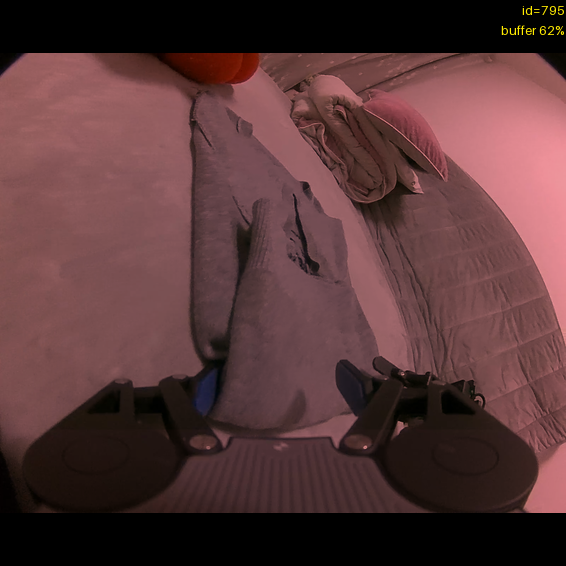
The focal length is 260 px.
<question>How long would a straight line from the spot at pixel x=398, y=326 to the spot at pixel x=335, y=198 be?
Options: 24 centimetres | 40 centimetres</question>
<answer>40 centimetres</answer>
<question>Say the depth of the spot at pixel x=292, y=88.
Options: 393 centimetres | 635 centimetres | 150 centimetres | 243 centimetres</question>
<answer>150 centimetres</answer>
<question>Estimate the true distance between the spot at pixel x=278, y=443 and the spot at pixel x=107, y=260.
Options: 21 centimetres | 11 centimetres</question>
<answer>11 centimetres</answer>
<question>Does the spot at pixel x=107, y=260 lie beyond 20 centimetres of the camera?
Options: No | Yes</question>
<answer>No</answer>
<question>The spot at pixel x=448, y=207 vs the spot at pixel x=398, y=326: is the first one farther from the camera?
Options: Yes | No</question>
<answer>Yes</answer>
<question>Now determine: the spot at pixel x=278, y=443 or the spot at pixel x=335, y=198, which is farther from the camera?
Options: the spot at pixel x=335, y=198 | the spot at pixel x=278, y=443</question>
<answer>the spot at pixel x=335, y=198</answer>
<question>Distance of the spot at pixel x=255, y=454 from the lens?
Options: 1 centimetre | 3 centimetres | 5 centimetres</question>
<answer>5 centimetres</answer>
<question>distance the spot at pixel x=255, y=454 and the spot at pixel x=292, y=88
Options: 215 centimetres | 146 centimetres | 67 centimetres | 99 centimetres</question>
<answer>215 centimetres</answer>
